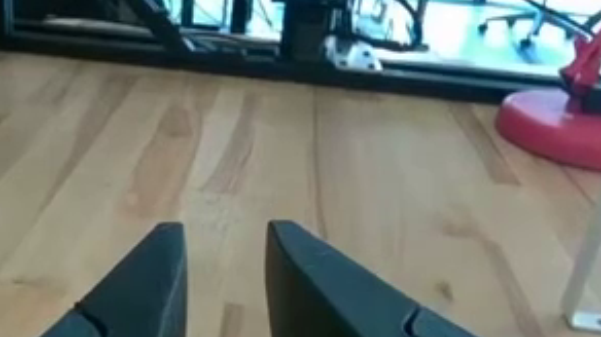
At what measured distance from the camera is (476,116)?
722 millimetres

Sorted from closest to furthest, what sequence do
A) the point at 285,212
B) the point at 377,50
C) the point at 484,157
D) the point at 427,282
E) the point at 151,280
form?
the point at 151,280, the point at 427,282, the point at 285,212, the point at 484,157, the point at 377,50

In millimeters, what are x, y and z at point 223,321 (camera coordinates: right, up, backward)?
(-43, -83, -365)

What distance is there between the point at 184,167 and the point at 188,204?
2.40 inches

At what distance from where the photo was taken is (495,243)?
0.490 m

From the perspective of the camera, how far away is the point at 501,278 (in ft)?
1.478

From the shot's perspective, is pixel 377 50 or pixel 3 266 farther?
pixel 377 50

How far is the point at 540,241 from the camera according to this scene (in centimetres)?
50.0

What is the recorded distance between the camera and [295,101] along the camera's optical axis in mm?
694

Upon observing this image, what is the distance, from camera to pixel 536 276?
0.460 metres

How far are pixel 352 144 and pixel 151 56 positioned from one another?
26.9 cm

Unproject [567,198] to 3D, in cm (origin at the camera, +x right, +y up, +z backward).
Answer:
(20.5, -2.3, -57.4)

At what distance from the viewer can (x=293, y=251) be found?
0.311 feet

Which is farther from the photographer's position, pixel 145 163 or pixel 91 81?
pixel 91 81

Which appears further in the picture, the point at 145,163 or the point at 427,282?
the point at 145,163

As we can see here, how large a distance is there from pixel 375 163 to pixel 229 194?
0.143 metres

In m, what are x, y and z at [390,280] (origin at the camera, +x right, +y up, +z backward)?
(0.052, -0.068, -0.427)

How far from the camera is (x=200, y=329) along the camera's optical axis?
1.163ft

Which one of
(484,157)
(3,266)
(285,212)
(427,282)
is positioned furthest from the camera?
(484,157)

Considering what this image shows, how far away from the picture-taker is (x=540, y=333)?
1.325ft

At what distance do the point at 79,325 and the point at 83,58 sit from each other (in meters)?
0.722

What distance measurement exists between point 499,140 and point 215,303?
0.384 metres

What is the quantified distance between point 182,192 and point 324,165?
134 mm
